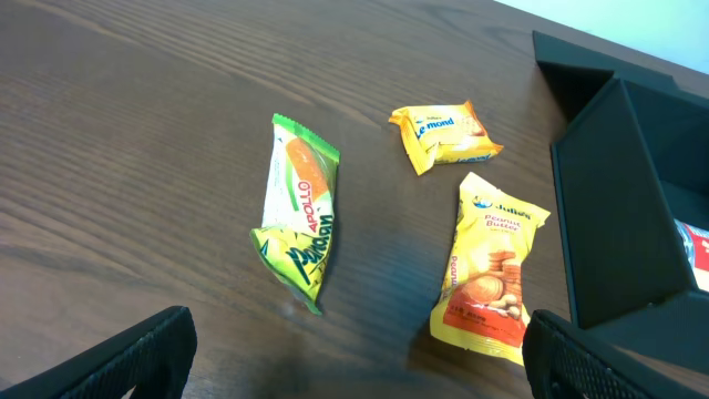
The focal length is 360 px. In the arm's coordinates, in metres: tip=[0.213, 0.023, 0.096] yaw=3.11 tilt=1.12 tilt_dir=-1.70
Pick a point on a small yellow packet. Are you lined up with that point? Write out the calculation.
Small yellow packet: at (291, 239)
Where the gripper would land if lowered vertically: (310, 394)
Offset right in the picture ~ -0.019 m
Offset up in the picture ~ 0.069 m
Picture right, in the arm's axes = (cos(yaw), sin(yaw)) = (cos(3.11), sin(3.11)) = (-1.000, 0.032)
Picture up, in the arm's axes = (-sin(yaw), cos(yaw)) = (-0.032, -1.000)
Move = offset right * picture right + offset up * picture up = -0.019 * (-1.000, 0.032) + 0.069 * (-0.032, -1.000) = (0.017, -0.070) m
Target = tip + move = (0.213, 0.023) + (0.017, -0.070) = (0.230, -0.047) m
Distance to move = sqrt(0.017**2 + (-0.070)**2) = 0.072 m
Lined up (within 0.02 m)? 0.072 >= 0.02, so no
